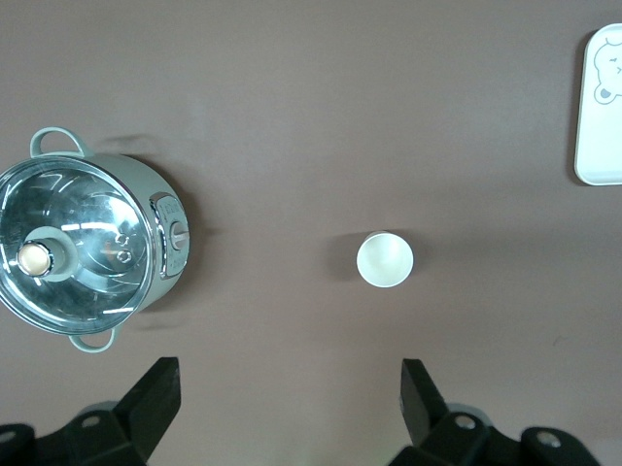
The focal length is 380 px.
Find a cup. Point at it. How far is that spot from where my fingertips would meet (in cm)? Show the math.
Where the fingertips would meet: at (290, 379), depth ~ 16.4 cm
Cup: at (385, 258), depth ~ 54.2 cm
Forward = object depth - fingertip depth = 54.2 - 16.4 = 37.8 cm
Right of the fingertips ~ 11.3 cm
Down from the fingertips ~ -3.1 cm
Distance = sqrt(forward**2 + right**2 + down**2) = sqrt(37.8**2 + 11.3**2 + (-3.1)**2) = 39.6 cm
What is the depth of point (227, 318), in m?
0.64
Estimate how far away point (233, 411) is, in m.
0.67
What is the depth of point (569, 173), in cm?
56.5
